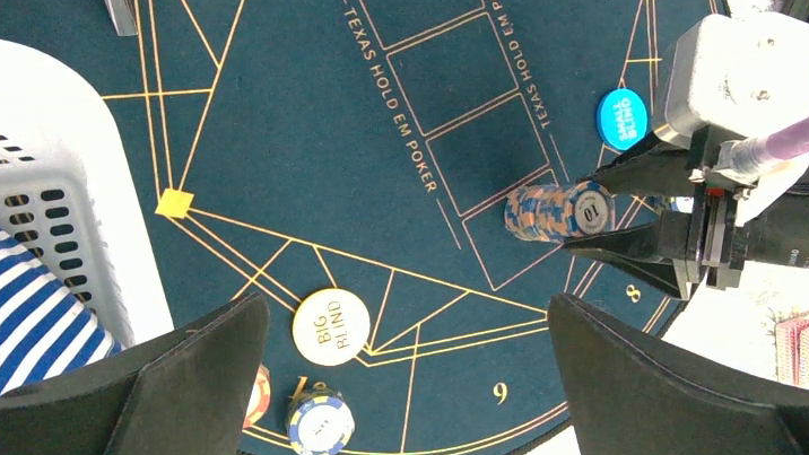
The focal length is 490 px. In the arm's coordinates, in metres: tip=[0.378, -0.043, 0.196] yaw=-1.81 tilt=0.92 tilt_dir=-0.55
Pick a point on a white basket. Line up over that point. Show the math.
White basket: pixel (29, 155)
Where the gripper would land: (310, 262)
Error right in the picture ≈ -0.140 m
Error up in the picture ≈ 0.056 m
Picture right, in the arm's axes = (cos(yaw), sin(yaw)) = (cos(-1.81), sin(-1.81)) = (-0.237, -0.972)
Picture up, in the arm's axes = (-sin(yaw), cos(yaw)) = (0.972, -0.237)
Move = error right · picture right + error up · picture up = -0.140 · (-0.237, -0.972) + 0.056 · (0.972, -0.237) = (0.088, 0.123) m
Goal = tip + move = (0.378, -0.043) + (0.088, 0.123) = (0.466, 0.080) m
Distance to move = √(0.088² + 0.123²) = 0.151 m
Lined up before the move (within 0.02 m)? 0.151 ≥ 0.02, so no
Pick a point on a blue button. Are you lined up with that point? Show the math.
Blue button: pixel (623, 112)
Where the gripper would land: (310, 262)
Error right in the picture ≈ 0.253 m
Error up in the picture ≈ 0.119 m
Picture right, in the arm's axes = (cos(yaw), sin(yaw)) = (cos(-1.81), sin(-1.81)) = (-0.237, -0.972)
Picture up, in the arm's axes = (-sin(yaw), cos(yaw)) = (0.972, -0.237)
Move = error right · picture right + error up · picture up = 0.253 · (-0.237, -0.972) + 0.119 · (0.972, -0.237) = (0.056, -0.274) m
Goal = tip + move = (0.378, -0.043) + (0.056, -0.274) = (0.434, -0.317) m
Distance to move = √(0.056² + (-0.274)²) = 0.280 m
Lined up (within 0.02 m)? 0.280 ≥ 0.02, so no
